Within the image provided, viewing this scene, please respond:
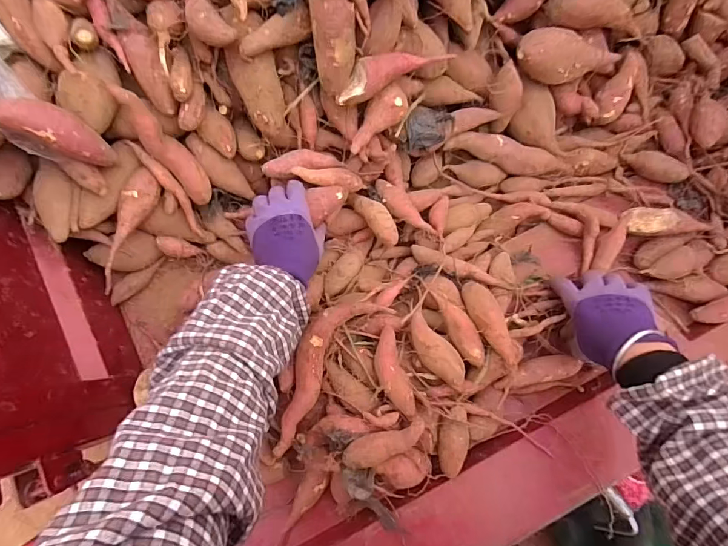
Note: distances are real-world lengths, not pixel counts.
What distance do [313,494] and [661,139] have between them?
2.350 feet

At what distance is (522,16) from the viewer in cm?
58.9

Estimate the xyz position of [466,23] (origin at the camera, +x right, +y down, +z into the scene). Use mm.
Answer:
(135, -329, 553)

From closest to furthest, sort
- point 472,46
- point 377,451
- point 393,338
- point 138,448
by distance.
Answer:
1. point 138,448
2. point 377,451
3. point 393,338
4. point 472,46

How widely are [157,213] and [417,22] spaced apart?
0.440 metres

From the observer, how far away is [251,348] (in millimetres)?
364

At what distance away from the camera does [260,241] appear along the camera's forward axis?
0.514m

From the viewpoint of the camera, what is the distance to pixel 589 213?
59.0 cm

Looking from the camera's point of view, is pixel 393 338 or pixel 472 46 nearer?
pixel 393 338

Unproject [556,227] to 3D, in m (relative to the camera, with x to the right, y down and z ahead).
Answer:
(0.279, -0.065, 0.606)

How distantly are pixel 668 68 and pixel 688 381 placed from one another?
0.541 metres

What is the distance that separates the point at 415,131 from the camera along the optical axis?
0.587m

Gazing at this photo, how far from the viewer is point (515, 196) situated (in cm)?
62.7

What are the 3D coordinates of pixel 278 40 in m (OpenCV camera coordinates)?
(-0.102, -0.280, 0.504)

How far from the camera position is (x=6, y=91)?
47.4cm

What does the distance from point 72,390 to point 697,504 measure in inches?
23.98

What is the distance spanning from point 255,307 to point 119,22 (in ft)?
1.333

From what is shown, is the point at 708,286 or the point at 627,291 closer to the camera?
the point at 627,291

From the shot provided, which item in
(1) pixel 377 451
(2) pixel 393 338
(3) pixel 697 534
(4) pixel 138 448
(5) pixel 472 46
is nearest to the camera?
(4) pixel 138 448

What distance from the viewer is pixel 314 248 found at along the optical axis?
1.678 feet

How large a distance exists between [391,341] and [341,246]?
164 millimetres

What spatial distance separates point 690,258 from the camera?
56.1cm

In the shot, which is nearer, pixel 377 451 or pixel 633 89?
pixel 377 451
